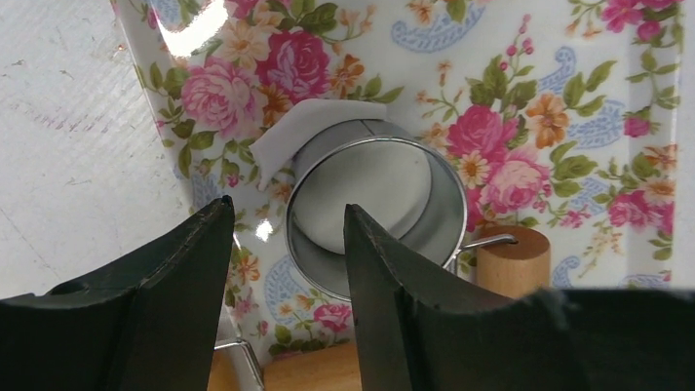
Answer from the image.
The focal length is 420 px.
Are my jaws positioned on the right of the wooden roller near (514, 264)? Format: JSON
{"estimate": false}

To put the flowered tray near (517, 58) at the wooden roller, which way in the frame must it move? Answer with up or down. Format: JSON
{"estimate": "down"}

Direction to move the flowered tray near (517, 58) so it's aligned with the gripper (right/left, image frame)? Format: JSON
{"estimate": "left"}

